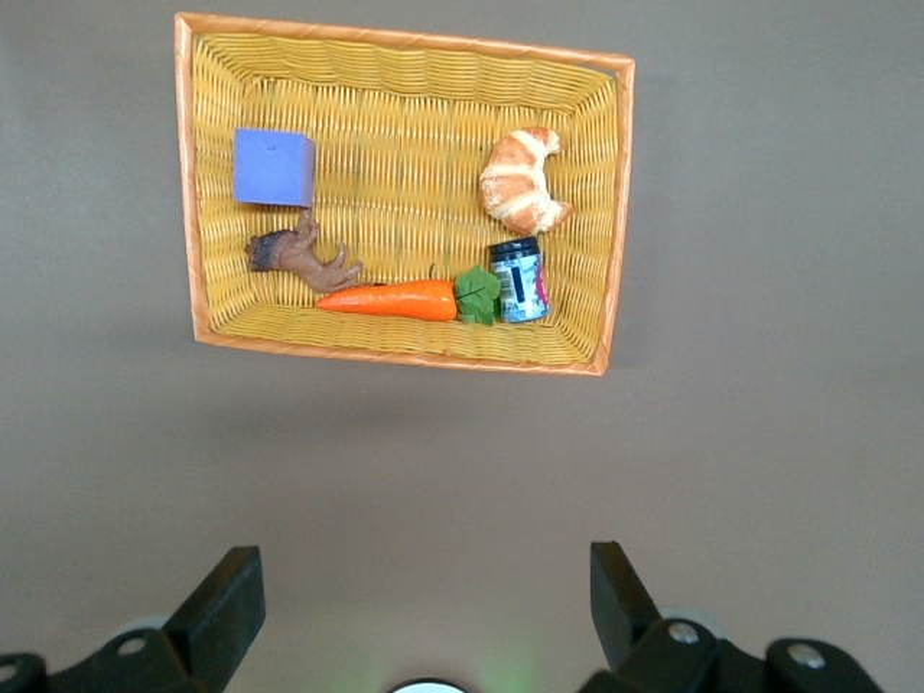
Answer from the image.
quick q: the yellow basket at x=402, y=111 or the purple block at x=275, y=162, which is smaller in real life?
=> purple block
Should the orange carrot go down or up in the frame in order to reach the yellow basket at x=402, y=111?
=> up
For the orange carrot, the stationary target, which direction must the brown toy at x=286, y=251 be moved horizontally in the image?
=> right
Toward the purple block at x=275, y=162: must the orange carrot shift left or right in the frame?
=> left
